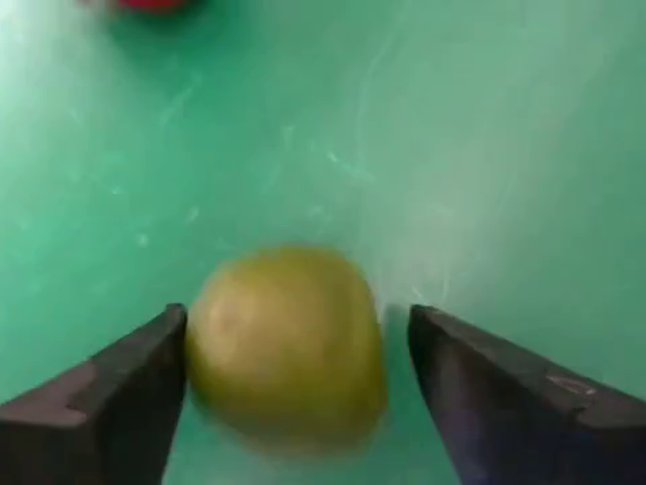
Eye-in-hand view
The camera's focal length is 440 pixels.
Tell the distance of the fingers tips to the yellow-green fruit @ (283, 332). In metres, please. roughly 0.022 m
